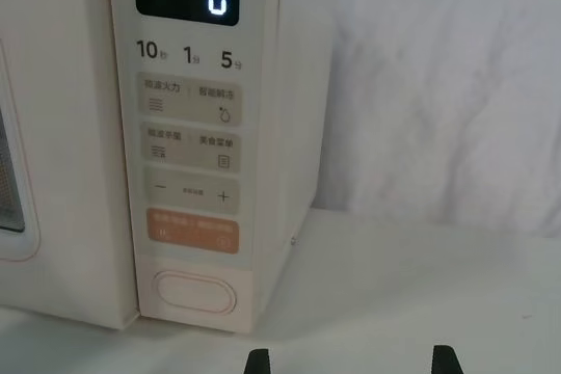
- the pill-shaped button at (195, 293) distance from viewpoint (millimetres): 270
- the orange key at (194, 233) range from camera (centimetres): 25.1
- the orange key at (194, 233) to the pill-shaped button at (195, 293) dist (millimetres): 45
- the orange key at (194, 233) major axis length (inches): 2.3
